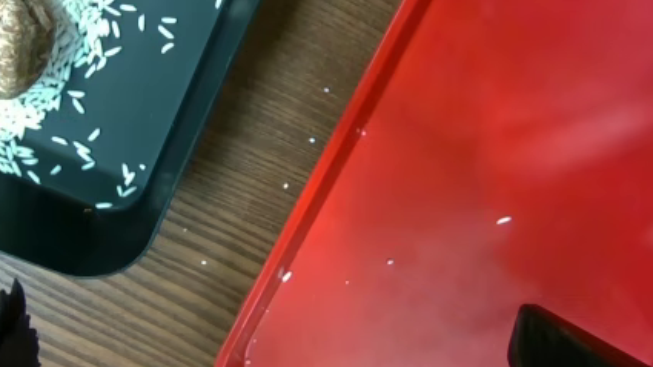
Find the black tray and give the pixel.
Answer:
[195, 108]

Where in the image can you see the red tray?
(503,221)

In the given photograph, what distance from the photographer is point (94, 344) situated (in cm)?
22.6

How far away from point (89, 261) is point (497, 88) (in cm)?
17.9

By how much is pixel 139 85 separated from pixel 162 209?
0.181ft

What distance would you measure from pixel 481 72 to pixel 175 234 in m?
0.149

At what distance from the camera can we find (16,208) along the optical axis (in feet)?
0.592

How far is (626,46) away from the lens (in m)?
0.225

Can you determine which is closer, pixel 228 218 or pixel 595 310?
pixel 228 218

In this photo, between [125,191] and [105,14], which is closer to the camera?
[105,14]

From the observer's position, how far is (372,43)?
20.5cm

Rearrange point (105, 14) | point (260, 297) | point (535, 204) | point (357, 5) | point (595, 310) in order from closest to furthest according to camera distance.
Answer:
point (105, 14), point (357, 5), point (260, 297), point (535, 204), point (595, 310)

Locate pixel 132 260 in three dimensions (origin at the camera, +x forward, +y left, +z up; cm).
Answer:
(17.0, 6.8, -2.7)

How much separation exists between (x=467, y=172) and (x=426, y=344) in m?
0.090

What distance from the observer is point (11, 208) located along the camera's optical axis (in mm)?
179

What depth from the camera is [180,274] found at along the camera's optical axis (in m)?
0.222

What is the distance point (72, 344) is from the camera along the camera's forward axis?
22.4 cm

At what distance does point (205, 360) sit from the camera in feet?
0.786

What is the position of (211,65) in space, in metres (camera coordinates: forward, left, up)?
(0.184, 0.044, 0.045)
